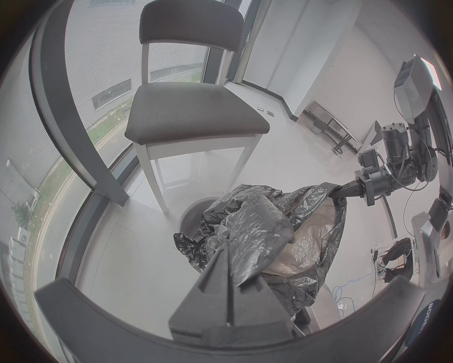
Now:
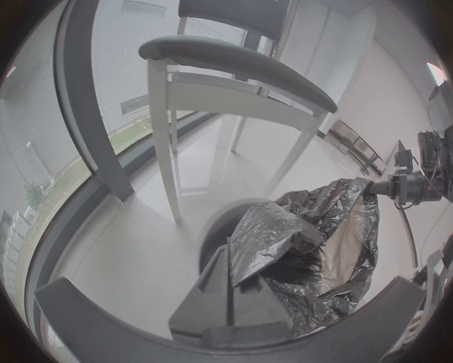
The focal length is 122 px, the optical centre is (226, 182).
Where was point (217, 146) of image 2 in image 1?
hidden
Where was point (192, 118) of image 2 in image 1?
hidden
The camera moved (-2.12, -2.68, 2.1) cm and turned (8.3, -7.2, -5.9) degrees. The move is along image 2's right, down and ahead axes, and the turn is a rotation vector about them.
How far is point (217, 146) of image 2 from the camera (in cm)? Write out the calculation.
In image 1: hidden, so can't triangulate
Depth by eye ≈ 71.6 cm
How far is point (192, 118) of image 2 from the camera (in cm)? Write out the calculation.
In image 1: hidden, so can't triangulate
Depth by eye ≈ 76.4 cm
